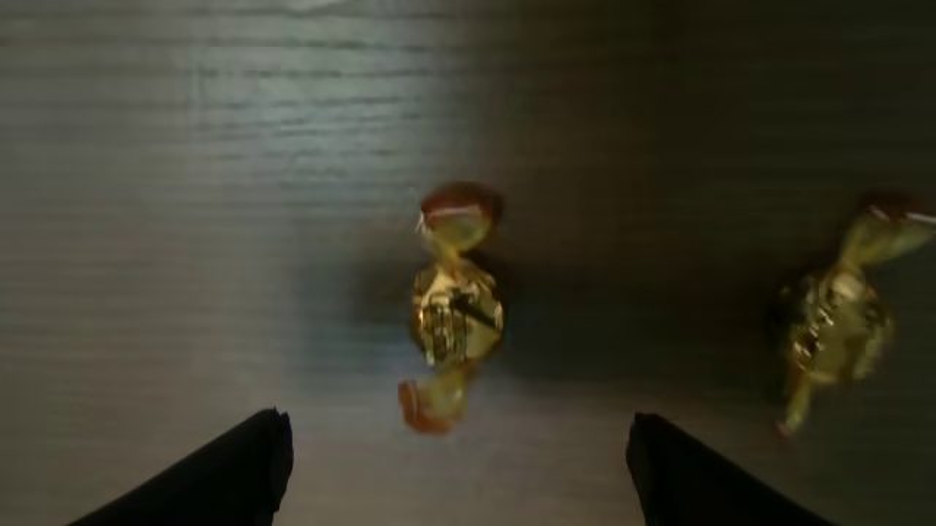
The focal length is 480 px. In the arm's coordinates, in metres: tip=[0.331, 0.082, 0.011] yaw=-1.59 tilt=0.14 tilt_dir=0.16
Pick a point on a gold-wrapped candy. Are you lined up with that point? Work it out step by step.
Gold-wrapped candy: at (454, 314)
Going straight down, the gripper lands at: (469, 373)
Gap right in the picture ≈ -0.004 m
Gap up in the picture ≈ 0.016 m
Picture right, in the arm's axes = (cos(yaw), sin(yaw)) = (cos(-1.59), sin(-1.59)) = (-0.019, -1.000)
Picture up, in the arm's axes = (-sin(yaw), cos(yaw)) = (1.000, -0.019)
Move = gap right × picture right + gap up × picture up = -0.004 × (-0.019, -1.000) + 0.016 × (1.000, -0.019) = (0.016, 0.004) m
Goal = tip + move = (0.331, 0.082) + (0.016, 0.004) = (0.347, 0.086) m
Distance to move = √(0.016² + 0.004²) = 0.016 m
Lined up (within 0.02 m)? 0.016 < 0.02, so yes
